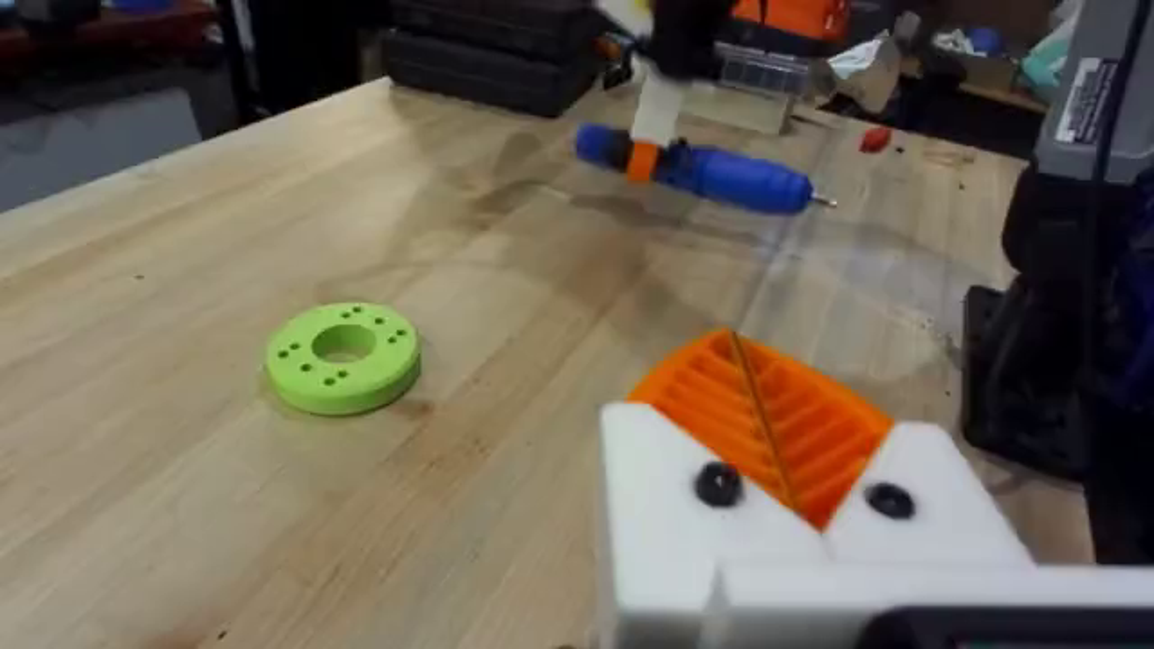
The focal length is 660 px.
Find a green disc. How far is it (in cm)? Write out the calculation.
Location: (343, 357)
Edge pixels: (265, 358), (419, 358)
Size in pixels = 419 - 265 = 154 px
Physical size ≈ 8.8 cm
Distance = focal length * physical size / size in pixels = 660 * 8.8 / 154 = 37.7 cm
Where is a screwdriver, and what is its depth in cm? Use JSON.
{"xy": [734, 179], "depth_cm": 49.4}
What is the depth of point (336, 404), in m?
0.373
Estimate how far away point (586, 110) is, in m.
0.816
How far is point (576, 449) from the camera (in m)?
0.379
